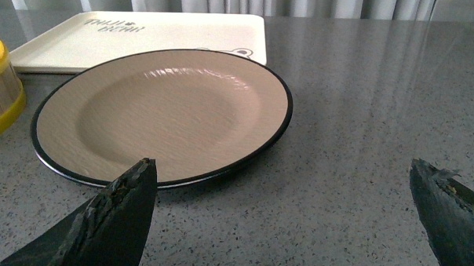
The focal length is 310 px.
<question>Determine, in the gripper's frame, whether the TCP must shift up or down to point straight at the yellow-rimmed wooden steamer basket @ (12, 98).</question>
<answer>down</answer>
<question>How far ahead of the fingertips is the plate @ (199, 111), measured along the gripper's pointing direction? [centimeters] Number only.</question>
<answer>19.7</answer>
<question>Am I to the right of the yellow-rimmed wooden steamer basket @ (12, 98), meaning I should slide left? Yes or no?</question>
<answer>yes</answer>
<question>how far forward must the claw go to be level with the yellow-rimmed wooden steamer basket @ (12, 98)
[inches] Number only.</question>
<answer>8.4</answer>
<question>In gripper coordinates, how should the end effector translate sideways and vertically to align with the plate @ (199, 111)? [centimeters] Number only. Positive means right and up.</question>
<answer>-6.2, -10.5</answer>
